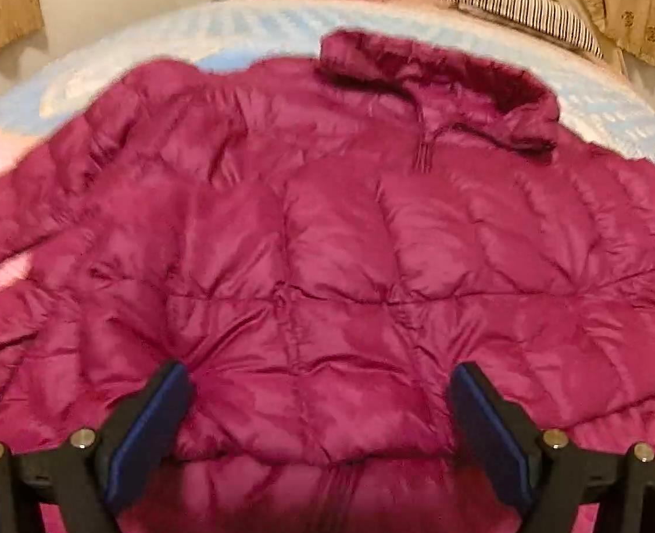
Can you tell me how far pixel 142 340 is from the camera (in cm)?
12.0

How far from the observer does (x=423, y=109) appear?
0.269 metres

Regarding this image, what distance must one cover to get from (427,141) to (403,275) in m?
0.133

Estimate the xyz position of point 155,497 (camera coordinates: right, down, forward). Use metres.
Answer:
(-0.054, 0.073, 0.085)

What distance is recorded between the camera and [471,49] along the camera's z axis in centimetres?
53.3

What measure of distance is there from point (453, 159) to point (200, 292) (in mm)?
171

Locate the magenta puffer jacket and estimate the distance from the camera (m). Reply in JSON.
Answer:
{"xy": [357, 242], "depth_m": 0.160}

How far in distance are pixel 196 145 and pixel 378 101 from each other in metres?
0.149

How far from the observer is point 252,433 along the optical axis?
3.97 inches

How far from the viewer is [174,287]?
0.133 meters

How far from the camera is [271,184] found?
0.182 metres

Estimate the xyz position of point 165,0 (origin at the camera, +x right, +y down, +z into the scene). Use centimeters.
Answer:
(-93.2, -155.6, 148.4)

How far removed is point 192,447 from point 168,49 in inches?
24.82

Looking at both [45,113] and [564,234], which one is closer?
[564,234]

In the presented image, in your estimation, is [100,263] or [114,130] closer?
[100,263]

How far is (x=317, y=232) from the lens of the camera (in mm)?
161

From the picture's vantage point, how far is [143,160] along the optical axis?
0.173 meters

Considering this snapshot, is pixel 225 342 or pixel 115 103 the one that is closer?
pixel 225 342
